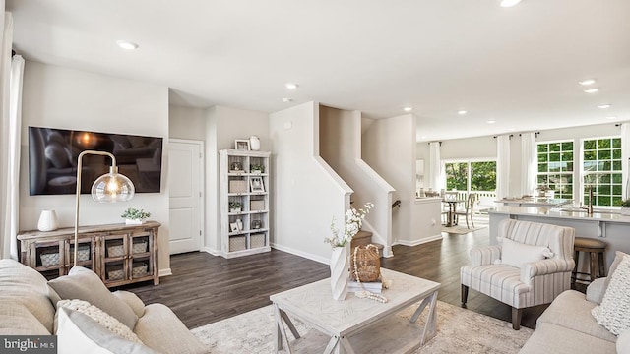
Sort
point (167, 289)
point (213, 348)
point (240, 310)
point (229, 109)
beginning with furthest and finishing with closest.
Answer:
point (229, 109)
point (167, 289)
point (240, 310)
point (213, 348)

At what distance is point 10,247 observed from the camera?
306 cm

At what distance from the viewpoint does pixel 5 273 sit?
1.49 meters

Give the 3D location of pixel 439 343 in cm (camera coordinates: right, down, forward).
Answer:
(101, 136, 252)

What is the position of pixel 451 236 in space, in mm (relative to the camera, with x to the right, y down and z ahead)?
(3168, 1384, 7188)

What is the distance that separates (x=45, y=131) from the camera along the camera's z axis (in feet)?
11.1

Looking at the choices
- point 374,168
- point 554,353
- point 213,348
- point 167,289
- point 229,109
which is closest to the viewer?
point 554,353

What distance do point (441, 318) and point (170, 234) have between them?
4507 mm

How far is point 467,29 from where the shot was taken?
8.71ft

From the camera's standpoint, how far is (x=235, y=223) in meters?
5.46

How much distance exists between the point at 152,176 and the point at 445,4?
3837 millimetres

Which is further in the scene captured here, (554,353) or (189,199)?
(189,199)

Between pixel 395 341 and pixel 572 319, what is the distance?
3.90ft

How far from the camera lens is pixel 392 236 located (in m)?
6.44

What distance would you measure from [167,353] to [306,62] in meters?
2.92

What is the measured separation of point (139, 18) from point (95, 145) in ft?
6.27

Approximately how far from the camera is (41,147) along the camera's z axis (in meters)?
3.36

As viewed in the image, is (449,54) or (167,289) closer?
(449,54)

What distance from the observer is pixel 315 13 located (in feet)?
7.91

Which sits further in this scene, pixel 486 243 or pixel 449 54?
pixel 486 243

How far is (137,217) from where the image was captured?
3.85 m

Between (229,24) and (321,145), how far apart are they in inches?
154

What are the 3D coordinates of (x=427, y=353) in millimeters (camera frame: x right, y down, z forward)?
(866, 1358, 2377)
